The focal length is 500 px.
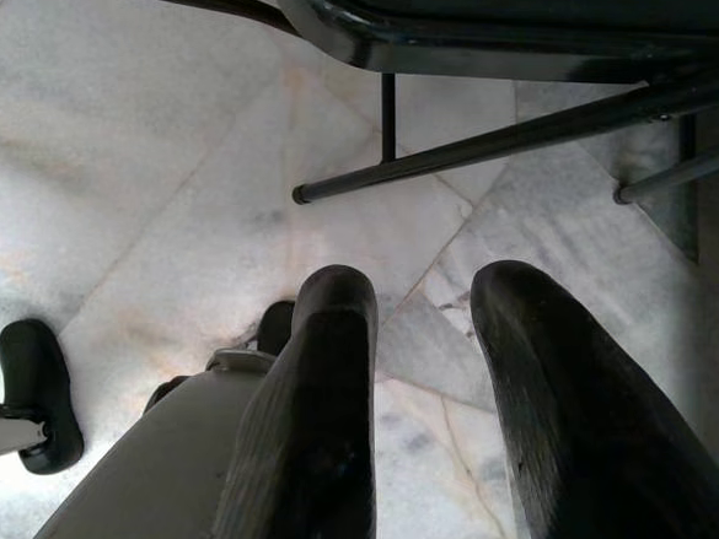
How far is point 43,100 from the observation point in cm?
61.8

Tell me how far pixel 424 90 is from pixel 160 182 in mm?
365

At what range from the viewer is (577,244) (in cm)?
68.4

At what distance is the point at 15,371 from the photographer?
0.606 meters

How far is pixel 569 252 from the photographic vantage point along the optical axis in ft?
2.241

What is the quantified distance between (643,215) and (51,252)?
800 mm

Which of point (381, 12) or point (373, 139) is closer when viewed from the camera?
point (381, 12)

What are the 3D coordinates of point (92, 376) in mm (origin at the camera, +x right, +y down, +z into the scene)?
(-348, 139, 640)

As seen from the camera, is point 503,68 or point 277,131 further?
point 277,131

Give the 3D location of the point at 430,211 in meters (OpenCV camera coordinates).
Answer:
(0.096, -0.078, 0.665)

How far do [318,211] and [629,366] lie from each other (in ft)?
1.921

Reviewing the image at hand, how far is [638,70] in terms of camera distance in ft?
0.918

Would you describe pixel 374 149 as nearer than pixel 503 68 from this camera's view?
No

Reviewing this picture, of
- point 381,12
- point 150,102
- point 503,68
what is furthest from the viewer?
point 150,102

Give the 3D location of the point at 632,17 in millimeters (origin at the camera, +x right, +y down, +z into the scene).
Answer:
(144, -133, 257)

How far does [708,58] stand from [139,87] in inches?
23.83

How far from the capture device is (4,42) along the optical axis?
616 mm

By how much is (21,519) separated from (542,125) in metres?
0.773

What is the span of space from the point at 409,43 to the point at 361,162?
402 mm

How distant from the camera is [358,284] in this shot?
0.132m

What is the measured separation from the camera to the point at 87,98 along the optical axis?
621 millimetres

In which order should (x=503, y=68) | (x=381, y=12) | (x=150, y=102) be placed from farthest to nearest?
(x=150, y=102) → (x=503, y=68) → (x=381, y=12)

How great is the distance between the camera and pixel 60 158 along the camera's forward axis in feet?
2.037
